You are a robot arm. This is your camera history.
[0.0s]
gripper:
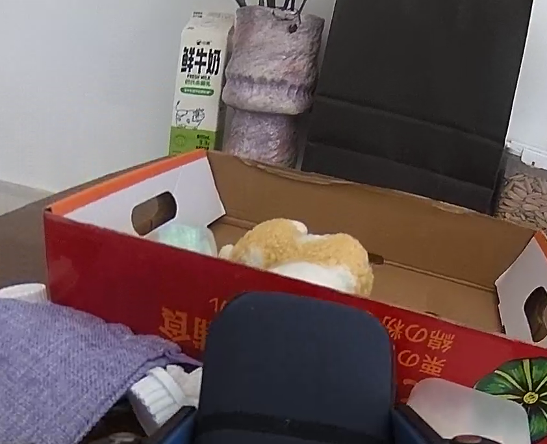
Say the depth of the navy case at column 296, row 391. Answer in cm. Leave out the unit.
12.7
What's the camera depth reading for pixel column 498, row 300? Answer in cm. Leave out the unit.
39.9
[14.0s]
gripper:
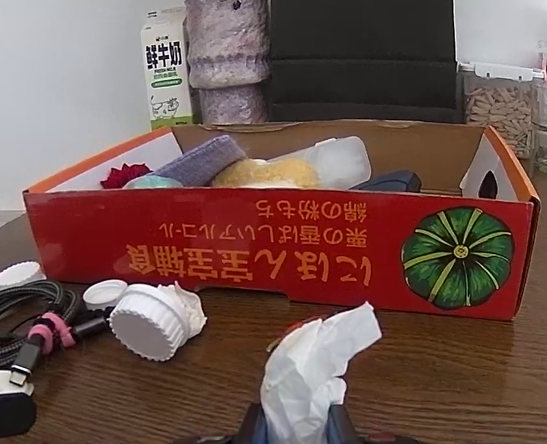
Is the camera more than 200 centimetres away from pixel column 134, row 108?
Nope.
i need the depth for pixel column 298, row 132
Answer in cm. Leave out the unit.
47.6
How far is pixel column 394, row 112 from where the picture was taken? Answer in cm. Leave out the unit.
63.1
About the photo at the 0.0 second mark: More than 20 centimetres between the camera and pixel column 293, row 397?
Nope.
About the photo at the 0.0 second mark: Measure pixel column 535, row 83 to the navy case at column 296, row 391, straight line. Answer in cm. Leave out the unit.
67.0
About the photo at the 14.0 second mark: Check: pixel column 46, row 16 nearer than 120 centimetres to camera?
Yep.
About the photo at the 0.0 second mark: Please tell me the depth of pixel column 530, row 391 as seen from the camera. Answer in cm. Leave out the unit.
20.3
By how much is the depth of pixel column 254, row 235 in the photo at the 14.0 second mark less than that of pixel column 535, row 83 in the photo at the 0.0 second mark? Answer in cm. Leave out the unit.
34.9
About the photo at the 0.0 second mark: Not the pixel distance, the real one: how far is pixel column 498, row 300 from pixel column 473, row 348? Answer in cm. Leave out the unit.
22.2
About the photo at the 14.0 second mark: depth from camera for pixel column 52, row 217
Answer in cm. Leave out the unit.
31.1
